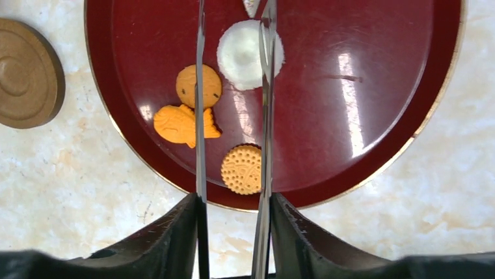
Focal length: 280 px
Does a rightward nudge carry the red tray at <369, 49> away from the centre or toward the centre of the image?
Away from the centre
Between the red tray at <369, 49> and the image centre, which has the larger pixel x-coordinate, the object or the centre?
The object
